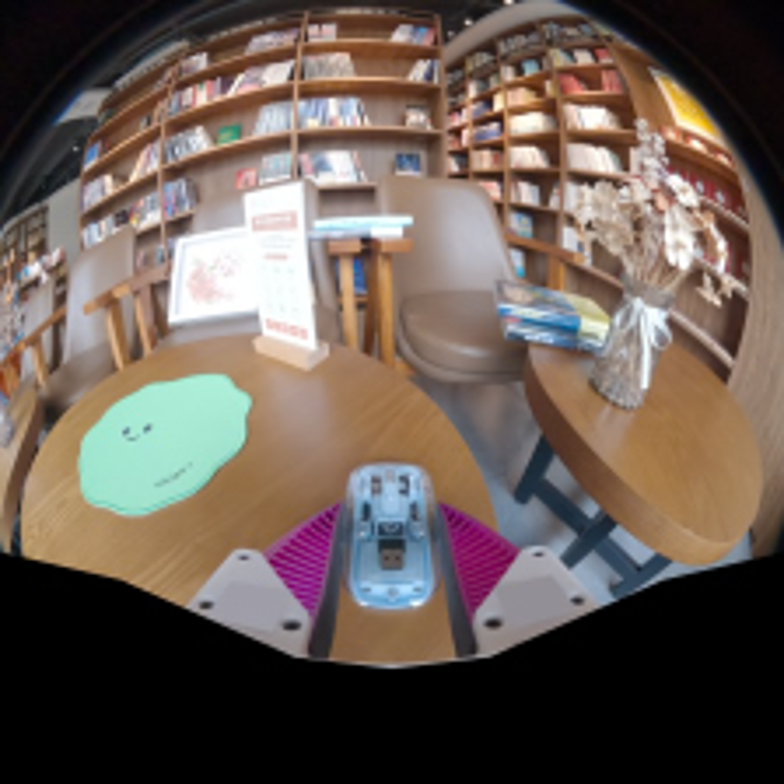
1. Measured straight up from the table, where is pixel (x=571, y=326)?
Around 3 cm
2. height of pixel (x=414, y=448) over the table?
Around 0 cm
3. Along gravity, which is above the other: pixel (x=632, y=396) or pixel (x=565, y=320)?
Pixel (x=565, y=320)
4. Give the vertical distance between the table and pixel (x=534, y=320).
Around 3 cm
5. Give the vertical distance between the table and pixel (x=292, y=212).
Around 18 cm
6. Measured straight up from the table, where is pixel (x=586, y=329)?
Around 3 cm
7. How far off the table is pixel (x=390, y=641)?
Around 0 cm
